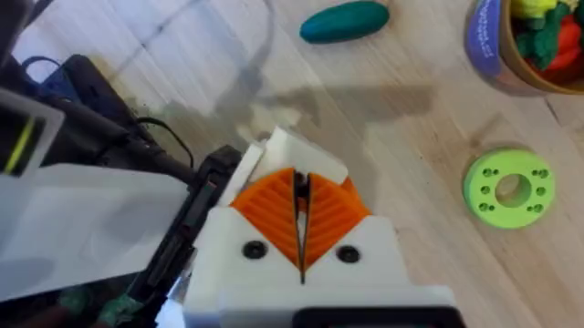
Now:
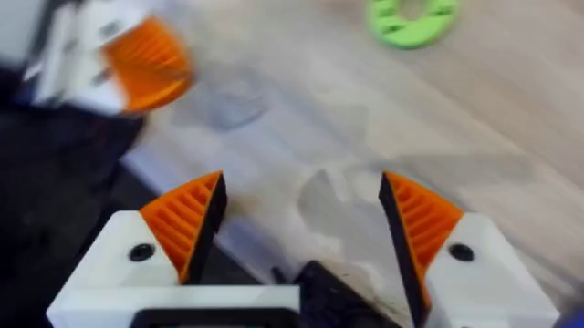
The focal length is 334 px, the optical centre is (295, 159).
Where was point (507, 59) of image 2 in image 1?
[568, 261]
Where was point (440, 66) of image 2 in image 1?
[511, 247]
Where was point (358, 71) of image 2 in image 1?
[437, 225]
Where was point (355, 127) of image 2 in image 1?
[414, 274]
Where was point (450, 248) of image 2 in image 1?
on the gripper
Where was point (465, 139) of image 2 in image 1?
[505, 314]
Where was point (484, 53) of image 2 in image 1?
[552, 249]
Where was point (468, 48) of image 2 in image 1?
[541, 241]
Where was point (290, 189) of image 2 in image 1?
hidden
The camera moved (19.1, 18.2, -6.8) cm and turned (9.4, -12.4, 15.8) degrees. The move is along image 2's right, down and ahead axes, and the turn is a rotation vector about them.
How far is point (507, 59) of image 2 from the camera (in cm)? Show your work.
Same point in image 1: (568, 261)
Lens distortion: small
Without the rotation = (568, 261) rotated by (-9.4, 12.4, -15.8) degrees = (774, 242)
Shift in x = 774 - 507 = 267 px
Pixels from centre = 774 - 295 = 479 px
Depth = (focal length * move right - pixels from centre * move ahead) / shift = (334 * 19.1 - 479 * (-6.8)) / 267 = (6379.4 - (-3257.2)) / 267 = 9636.6 / 267 = 36.1 cm
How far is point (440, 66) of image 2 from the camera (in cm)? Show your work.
Same point in image 1: (511, 247)
Lens distortion: small
Without the rotation = (511, 247) rotated by (-9.4, 12.4, -15.8) degrees = (678, 241)
Shift in x = 678 - 440 = 238 px
Pixels from centre = 678 - 295 = 383 px
Depth = (focal length * move right - pixels from centre * move ahead) / shift = (334 * 19.1 - 383 * (-6.8)) / 238 = (6379.4 - (-2604.4)) / 238 = 8983.8 / 238 = 37.7 cm
